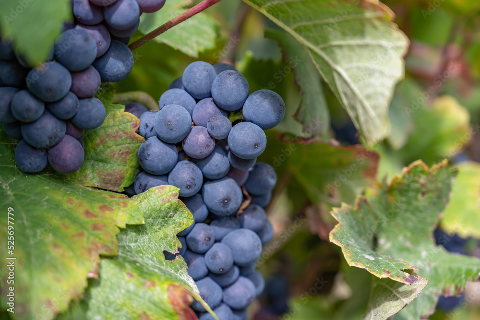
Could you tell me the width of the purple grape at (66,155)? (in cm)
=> I'd put it at 1.3 cm.
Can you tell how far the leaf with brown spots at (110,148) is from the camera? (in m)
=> Roughly 0.186 m.
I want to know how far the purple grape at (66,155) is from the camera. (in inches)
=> Its depth is about 6.7 in.
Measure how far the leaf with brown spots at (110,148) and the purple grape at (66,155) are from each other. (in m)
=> Straight line: 0.020 m.
